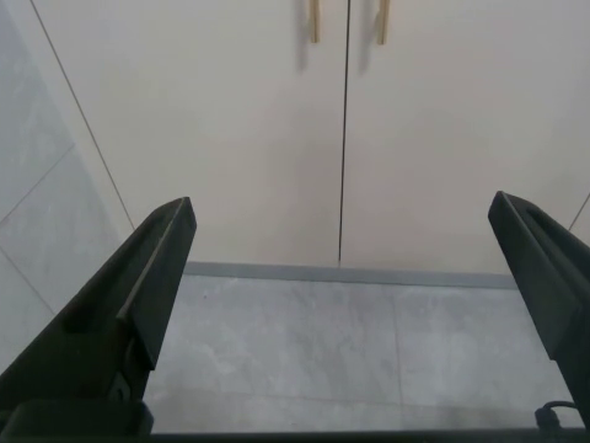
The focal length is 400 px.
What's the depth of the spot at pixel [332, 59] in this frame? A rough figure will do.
Roughly 517 mm.
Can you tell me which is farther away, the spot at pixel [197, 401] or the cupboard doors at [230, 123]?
The spot at pixel [197, 401].
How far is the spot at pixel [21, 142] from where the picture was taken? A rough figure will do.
Roughly 547 mm.
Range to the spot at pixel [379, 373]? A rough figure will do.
Roughly 742 mm.
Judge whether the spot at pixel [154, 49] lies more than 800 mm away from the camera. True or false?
False.
